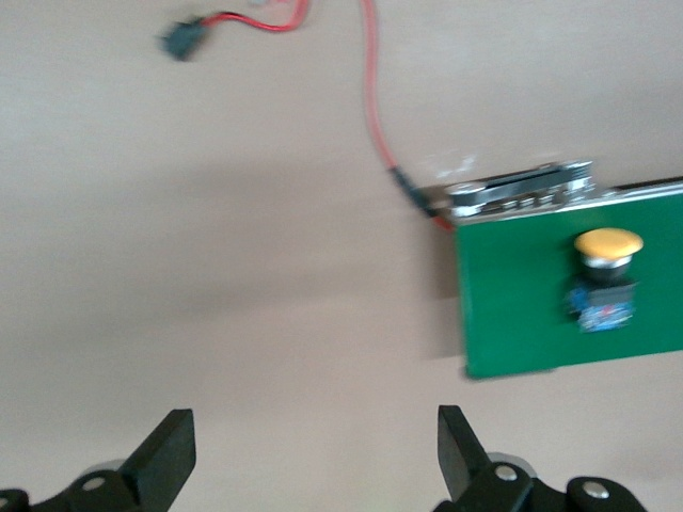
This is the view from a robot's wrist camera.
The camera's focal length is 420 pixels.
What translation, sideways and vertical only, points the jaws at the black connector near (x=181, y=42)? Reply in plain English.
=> Move the gripper 12.0 centimeters to the left and 22.1 centimeters up.
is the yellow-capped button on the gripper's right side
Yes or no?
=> yes
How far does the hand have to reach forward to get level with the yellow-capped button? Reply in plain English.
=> Around 16.0 centimeters to go.
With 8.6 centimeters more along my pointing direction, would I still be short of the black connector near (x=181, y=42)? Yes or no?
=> yes
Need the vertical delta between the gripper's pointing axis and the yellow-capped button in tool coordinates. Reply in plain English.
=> Estimate: 6.2 centimeters up.
